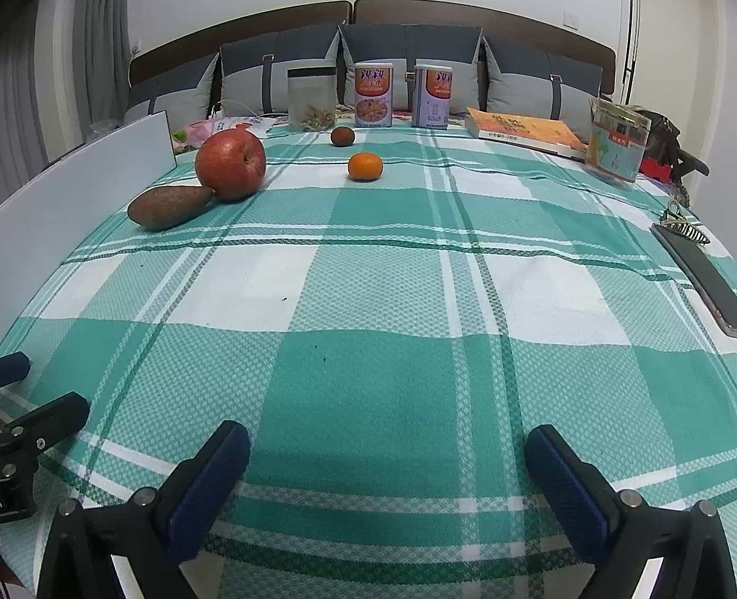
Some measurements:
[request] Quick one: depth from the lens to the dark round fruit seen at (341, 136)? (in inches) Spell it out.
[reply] fifteen inches
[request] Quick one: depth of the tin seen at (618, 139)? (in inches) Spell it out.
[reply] thirteen inches
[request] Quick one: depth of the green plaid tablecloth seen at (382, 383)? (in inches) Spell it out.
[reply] five inches
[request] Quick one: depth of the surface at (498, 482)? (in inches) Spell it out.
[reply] four inches
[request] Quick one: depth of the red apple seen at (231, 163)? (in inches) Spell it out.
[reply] nine inches
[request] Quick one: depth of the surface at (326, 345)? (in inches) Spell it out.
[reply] five inches
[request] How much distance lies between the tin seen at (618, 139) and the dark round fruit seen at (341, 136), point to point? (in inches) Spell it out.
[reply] fifteen inches
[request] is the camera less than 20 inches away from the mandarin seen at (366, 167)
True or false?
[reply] true
